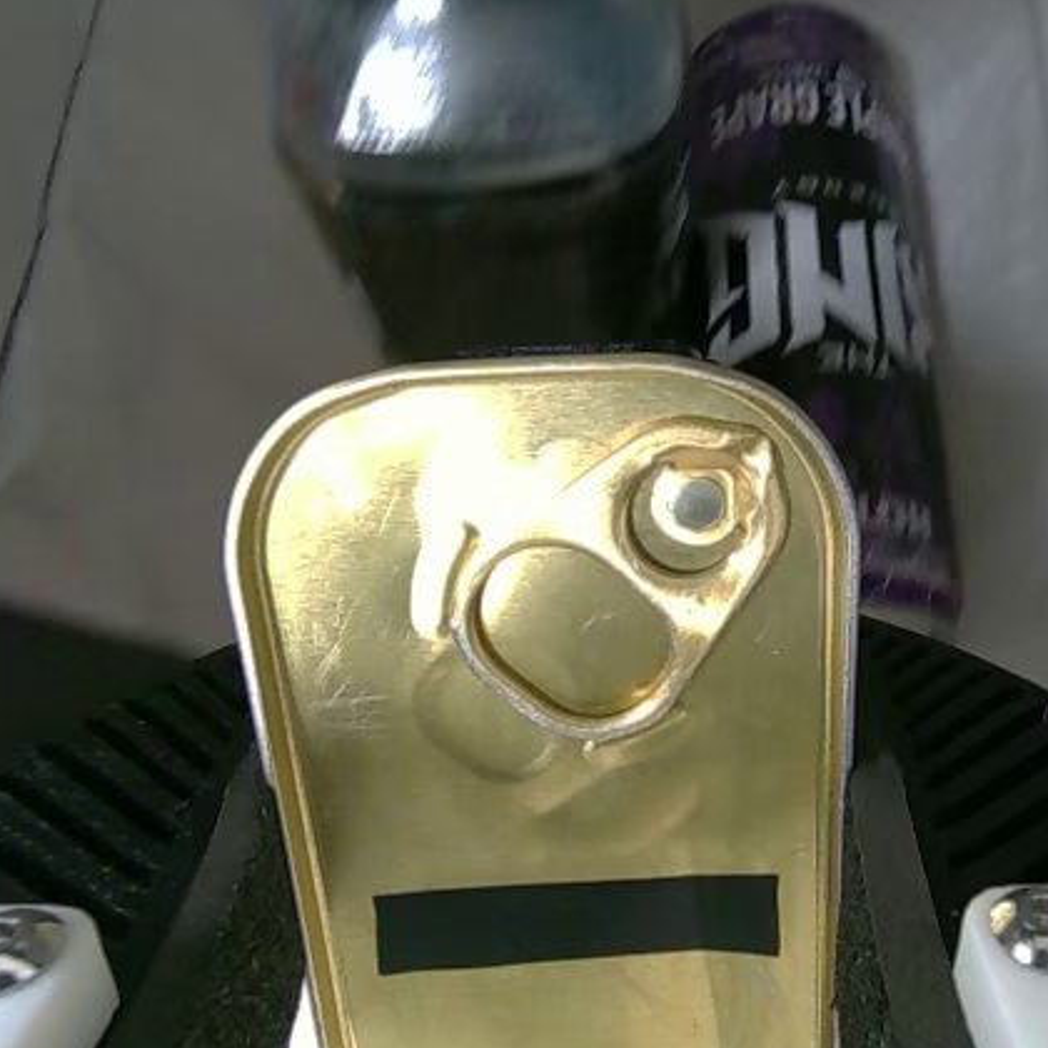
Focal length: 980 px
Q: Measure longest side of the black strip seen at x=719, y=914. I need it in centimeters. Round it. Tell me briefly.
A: around 4cm
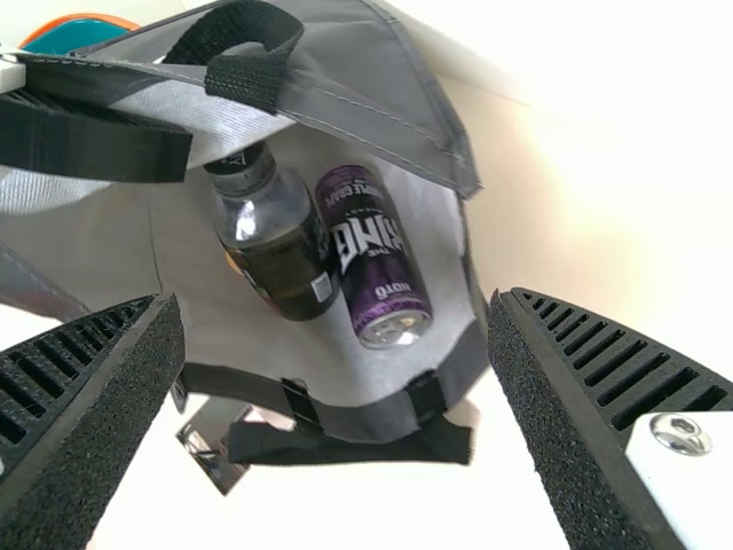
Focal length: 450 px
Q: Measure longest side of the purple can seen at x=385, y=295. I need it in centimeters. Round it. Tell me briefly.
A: around 16cm
